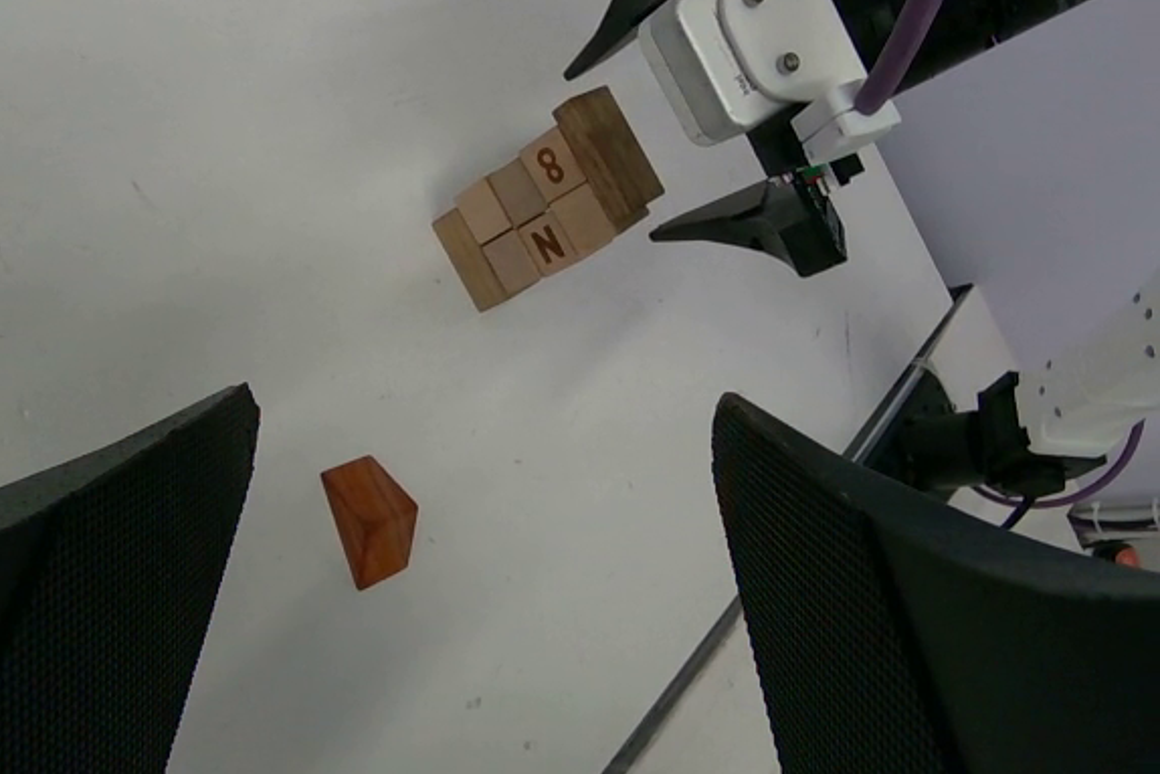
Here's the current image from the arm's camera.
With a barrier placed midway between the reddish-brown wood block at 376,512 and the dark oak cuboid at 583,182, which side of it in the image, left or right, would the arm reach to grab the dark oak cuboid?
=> right
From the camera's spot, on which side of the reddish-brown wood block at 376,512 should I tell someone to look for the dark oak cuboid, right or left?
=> right
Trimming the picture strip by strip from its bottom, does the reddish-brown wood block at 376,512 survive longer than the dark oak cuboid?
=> no
